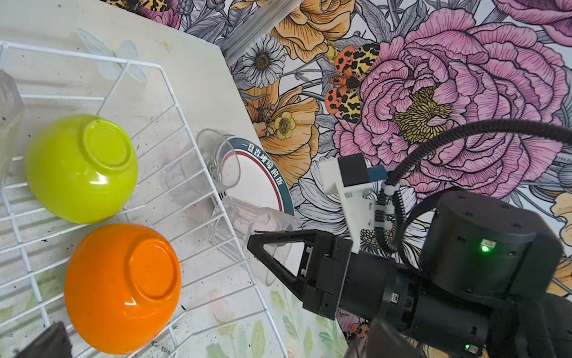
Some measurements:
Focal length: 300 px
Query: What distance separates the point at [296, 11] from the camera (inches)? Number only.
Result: 28.7
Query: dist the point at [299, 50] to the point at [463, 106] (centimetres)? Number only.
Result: 34.5
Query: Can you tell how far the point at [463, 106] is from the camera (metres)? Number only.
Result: 0.627
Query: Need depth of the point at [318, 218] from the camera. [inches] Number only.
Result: 30.0
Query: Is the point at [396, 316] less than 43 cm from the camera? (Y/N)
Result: Y
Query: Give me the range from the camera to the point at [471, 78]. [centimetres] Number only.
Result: 61.8
